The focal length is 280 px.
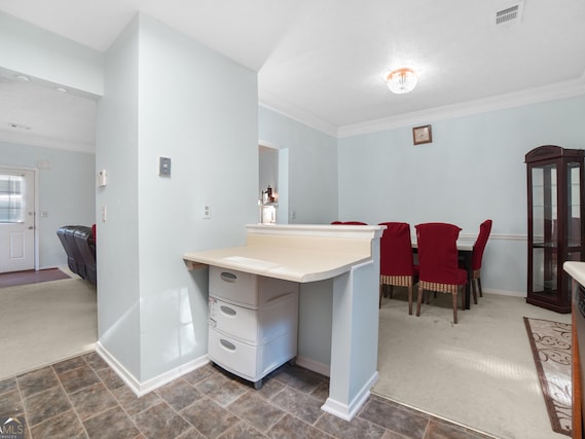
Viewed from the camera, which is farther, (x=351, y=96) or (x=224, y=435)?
(x=351, y=96)

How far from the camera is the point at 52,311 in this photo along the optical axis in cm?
297

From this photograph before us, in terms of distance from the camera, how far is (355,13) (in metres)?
2.02

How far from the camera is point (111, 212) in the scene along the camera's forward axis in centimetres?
196

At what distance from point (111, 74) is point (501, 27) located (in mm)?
2936

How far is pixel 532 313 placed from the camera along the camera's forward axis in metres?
3.00

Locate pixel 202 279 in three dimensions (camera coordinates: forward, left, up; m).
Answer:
(2.03, 0.65, -0.43)

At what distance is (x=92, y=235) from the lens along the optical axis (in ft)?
10.6

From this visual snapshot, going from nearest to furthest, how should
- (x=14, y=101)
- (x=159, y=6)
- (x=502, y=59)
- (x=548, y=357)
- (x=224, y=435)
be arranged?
(x=224, y=435) < (x=159, y=6) < (x=548, y=357) < (x=502, y=59) < (x=14, y=101)

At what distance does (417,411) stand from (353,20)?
2.55 metres

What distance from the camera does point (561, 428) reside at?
1385mm

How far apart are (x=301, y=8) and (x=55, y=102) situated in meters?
3.38

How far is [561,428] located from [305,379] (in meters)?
1.28

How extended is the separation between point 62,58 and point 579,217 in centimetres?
482

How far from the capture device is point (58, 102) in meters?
3.47

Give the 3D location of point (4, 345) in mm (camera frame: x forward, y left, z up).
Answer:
(2174, 2244, -986)

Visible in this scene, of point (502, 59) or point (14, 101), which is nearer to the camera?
point (502, 59)

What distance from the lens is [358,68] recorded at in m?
2.85

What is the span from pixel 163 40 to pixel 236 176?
3.30ft

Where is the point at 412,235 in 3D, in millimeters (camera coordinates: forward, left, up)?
(4148, -1739, -240)

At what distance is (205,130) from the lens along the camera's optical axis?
2.04 meters

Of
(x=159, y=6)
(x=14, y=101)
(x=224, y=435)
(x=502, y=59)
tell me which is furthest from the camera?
(x=14, y=101)

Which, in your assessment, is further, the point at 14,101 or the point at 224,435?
the point at 14,101
